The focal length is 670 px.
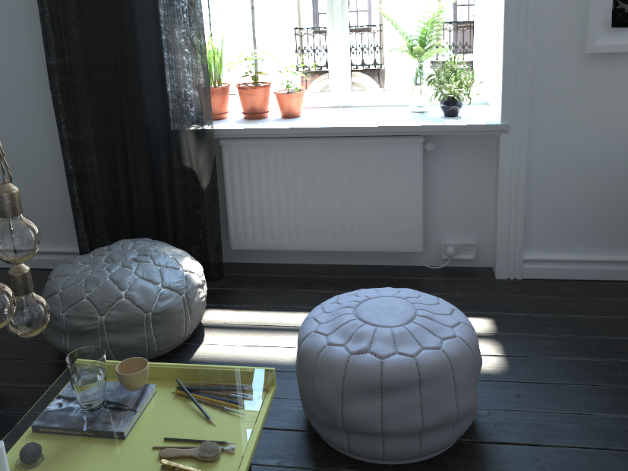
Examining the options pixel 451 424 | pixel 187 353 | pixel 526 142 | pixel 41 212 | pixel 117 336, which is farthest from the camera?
pixel 41 212

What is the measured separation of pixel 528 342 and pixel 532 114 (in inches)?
40.3

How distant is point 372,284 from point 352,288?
0.34ft

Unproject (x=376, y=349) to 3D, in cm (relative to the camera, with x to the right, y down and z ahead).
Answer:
(19, 34, 204)

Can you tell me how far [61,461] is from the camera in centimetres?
1098

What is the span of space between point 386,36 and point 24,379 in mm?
2339

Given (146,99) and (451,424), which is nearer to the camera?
(451,424)

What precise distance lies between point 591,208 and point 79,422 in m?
10.2

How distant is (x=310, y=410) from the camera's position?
218 centimetres

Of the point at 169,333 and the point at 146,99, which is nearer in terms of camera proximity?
the point at 169,333

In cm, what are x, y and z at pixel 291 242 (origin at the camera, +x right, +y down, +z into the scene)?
(-11, 4, 344)

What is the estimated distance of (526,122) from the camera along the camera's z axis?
9.85ft

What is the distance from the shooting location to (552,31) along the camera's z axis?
2870mm

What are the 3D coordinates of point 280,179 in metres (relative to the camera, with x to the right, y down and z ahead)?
(-0.17, -0.28, 3.32)

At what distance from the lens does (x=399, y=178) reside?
3233 mm

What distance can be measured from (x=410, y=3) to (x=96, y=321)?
7.12 ft

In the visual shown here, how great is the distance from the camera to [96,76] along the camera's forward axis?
3.10 m

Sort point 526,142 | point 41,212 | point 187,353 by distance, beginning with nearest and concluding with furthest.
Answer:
point 187,353
point 526,142
point 41,212

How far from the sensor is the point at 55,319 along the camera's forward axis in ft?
8.60

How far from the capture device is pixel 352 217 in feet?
11.0

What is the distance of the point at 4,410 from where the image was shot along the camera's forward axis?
8.07 feet

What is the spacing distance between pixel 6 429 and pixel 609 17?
2.86m

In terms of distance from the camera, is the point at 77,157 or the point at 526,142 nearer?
the point at 526,142
